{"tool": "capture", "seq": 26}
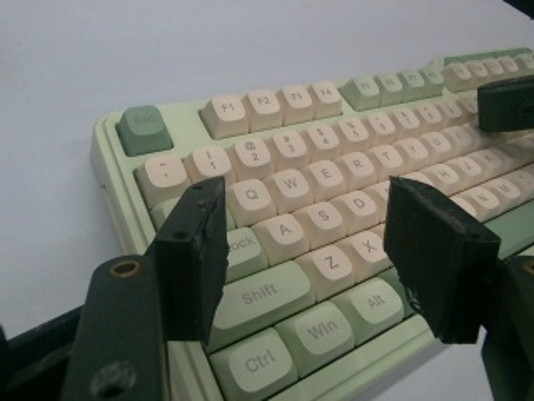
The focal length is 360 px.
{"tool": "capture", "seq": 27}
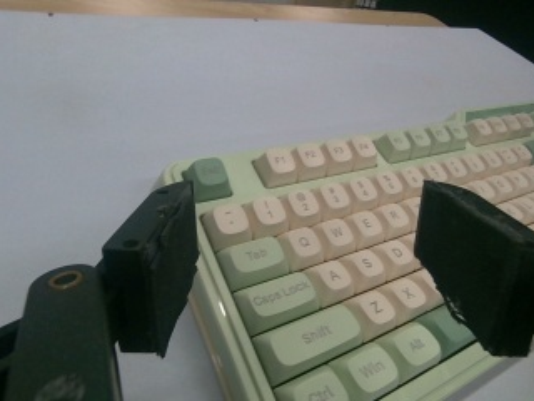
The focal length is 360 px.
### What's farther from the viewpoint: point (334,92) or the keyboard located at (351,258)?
Point (334,92), I'd say.

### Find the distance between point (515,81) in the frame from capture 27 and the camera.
It's roughly 45.0 cm from the lens.

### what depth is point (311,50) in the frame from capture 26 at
29.4 cm or so.

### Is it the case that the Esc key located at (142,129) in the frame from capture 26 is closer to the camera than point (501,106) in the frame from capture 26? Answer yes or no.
Yes

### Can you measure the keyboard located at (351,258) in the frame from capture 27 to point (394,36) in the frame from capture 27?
That's roughly 41.0 cm.

